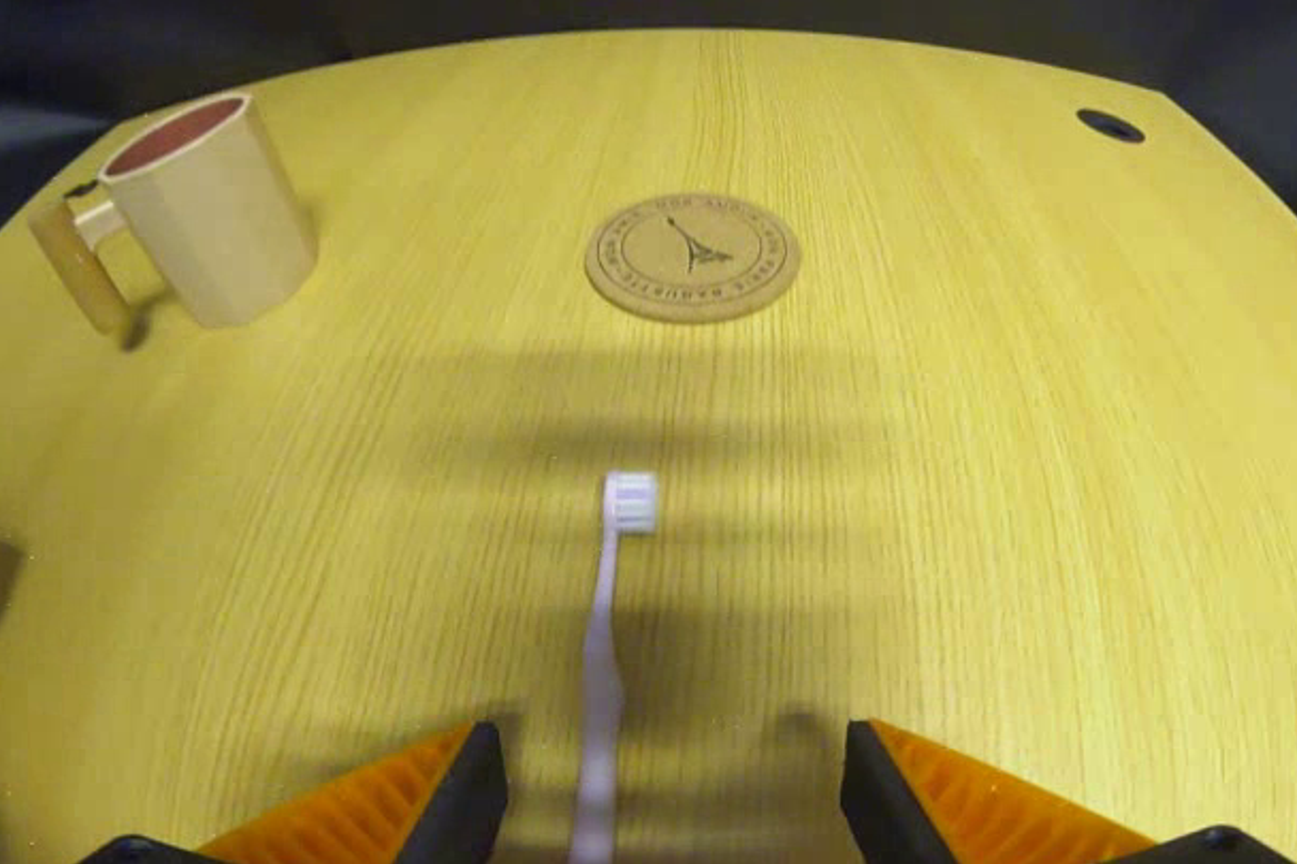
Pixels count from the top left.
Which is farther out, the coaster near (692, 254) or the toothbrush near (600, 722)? the coaster
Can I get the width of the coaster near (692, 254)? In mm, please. 90 millimeters
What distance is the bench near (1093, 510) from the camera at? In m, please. 0.201 meters
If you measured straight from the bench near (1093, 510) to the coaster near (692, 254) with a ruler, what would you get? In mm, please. 197 millimeters
